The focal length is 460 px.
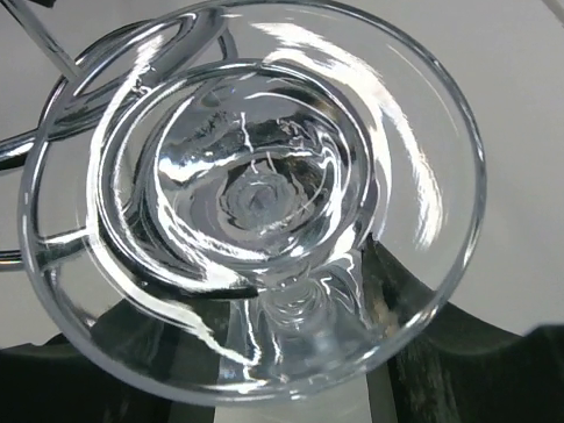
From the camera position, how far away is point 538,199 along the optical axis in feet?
0.965

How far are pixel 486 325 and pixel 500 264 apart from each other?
0.222m

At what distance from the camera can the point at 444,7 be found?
38.9cm

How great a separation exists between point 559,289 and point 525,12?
0.245 meters

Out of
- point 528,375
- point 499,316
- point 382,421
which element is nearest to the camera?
point 528,375

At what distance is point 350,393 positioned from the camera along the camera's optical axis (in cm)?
26.6

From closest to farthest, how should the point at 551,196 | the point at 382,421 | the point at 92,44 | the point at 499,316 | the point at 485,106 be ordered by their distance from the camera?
the point at 382,421
the point at 499,316
the point at 551,196
the point at 485,106
the point at 92,44

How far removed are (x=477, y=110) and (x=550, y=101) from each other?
0.179ft

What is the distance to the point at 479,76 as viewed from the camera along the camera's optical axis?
0.349m

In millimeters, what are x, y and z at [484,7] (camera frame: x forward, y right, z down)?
(381, 178, -180)

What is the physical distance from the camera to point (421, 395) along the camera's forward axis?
6.2 centimetres

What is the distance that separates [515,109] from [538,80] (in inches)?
1.39

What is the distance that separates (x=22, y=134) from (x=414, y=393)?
439 mm

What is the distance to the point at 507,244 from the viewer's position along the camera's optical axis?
285 millimetres

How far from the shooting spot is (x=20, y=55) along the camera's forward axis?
1.539 ft

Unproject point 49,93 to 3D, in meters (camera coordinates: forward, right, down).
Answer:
(0.434, -0.217, -0.111)

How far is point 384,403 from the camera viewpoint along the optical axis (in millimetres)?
95

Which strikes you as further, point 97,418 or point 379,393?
point 379,393

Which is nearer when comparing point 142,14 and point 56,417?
point 56,417

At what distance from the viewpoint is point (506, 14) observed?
37.3 cm

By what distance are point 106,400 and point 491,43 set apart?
39.5 centimetres

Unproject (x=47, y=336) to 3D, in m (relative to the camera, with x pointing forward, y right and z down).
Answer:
(0.323, -0.159, 0.085)

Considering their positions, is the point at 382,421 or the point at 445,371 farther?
the point at 382,421
